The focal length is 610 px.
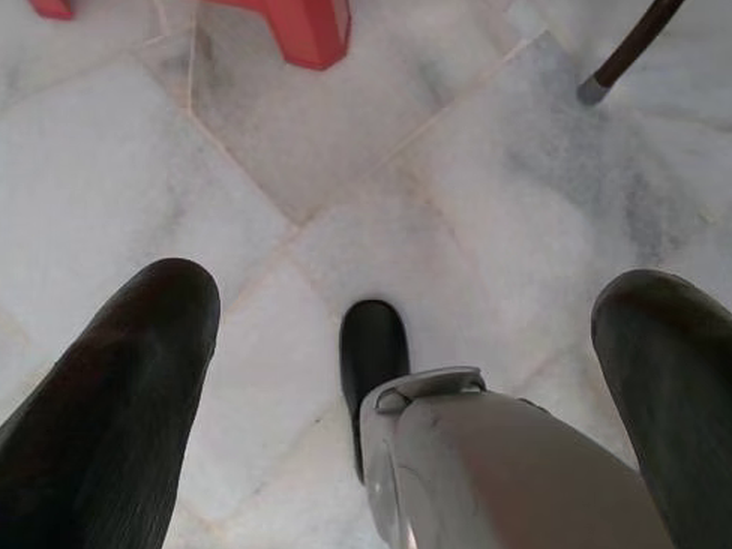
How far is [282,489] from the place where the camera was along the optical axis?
62.4cm

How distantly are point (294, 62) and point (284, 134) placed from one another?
75 millimetres

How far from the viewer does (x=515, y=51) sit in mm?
637

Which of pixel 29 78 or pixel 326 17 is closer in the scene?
pixel 326 17

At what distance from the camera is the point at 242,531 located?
626 mm

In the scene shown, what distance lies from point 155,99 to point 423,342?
0.376 metres

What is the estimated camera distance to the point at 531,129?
632mm

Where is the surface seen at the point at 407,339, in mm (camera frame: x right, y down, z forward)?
(42, 66, 627)

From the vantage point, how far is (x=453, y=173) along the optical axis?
24.80 inches

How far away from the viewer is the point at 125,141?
629 millimetres

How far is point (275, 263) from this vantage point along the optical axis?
62.6 centimetres

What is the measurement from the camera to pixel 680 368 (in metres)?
0.079

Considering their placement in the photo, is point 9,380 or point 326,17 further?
point 9,380

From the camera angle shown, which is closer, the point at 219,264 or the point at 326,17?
the point at 326,17

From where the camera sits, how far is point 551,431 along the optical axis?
7.98 inches

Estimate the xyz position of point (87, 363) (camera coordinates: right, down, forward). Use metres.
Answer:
(-0.032, 0.010, 0.069)

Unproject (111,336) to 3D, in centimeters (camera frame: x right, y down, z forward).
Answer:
(-3.1, 0.8, 7.4)

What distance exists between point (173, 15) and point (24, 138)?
7.98 inches

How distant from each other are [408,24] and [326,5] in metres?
0.136

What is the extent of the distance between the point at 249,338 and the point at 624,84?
47.9 centimetres

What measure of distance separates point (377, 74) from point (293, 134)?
0.108m
